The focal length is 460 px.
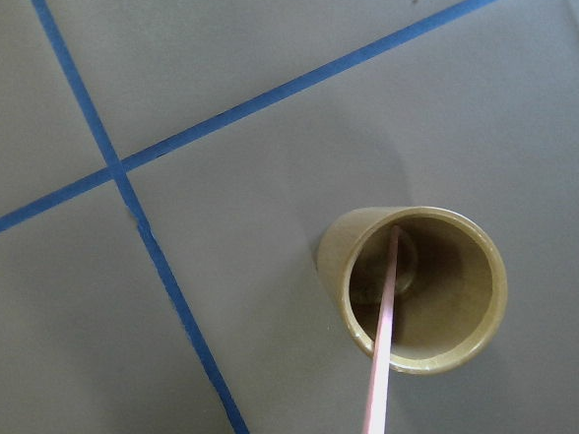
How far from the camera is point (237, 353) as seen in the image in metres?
0.352

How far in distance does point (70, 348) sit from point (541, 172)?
0.388 m

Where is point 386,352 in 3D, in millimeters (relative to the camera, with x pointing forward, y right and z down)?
(219, 46, 65)

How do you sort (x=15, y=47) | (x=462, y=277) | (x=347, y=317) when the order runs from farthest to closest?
(x=15, y=47)
(x=462, y=277)
(x=347, y=317)

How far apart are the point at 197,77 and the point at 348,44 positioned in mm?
118

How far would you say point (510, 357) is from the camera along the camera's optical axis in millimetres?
357

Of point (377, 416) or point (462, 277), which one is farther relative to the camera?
point (462, 277)

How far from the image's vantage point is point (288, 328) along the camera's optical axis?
353mm

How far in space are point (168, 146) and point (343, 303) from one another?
0.195 m

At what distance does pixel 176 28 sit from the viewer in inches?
13.57

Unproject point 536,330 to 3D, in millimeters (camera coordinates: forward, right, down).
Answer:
(356, 193, 88)

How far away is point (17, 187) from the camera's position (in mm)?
345

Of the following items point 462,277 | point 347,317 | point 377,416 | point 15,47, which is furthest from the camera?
point 15,47

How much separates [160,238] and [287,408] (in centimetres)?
16.4

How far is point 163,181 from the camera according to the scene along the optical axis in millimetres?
347

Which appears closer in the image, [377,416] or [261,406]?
[377,416]

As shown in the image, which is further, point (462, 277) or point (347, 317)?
point (462, 277)

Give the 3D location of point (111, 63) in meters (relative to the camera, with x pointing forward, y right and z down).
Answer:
(0.344, -0.135, -0.117)

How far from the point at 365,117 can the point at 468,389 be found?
226mm

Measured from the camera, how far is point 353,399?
0.355 m

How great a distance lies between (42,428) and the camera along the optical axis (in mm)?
350

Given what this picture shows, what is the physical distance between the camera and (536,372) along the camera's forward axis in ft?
1.172

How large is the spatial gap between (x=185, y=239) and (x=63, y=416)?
0.544 feet
